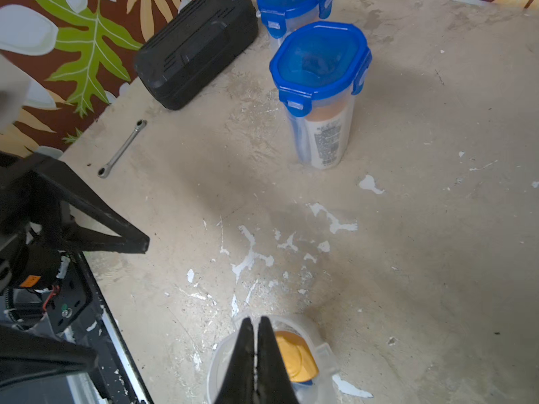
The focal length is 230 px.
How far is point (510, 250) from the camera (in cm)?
23.5
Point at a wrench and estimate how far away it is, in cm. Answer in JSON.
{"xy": [103, 173], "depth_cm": 45.2}
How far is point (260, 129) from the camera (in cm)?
38.4
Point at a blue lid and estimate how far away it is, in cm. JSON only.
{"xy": [321, 61], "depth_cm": 20.7}
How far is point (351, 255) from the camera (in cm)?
27.7
